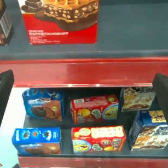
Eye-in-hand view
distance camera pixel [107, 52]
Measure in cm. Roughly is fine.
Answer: Maybe 24 centimetres.
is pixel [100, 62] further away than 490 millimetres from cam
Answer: no
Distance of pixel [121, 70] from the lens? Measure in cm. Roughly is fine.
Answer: Close to 24 centimetres.
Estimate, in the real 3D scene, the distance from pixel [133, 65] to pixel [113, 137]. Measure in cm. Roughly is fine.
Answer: ~30 centimetres
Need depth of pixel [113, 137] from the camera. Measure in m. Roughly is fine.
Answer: Looks like 0.50 metres.
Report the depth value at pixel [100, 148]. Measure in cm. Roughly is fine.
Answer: Depth: 53 centimetres.
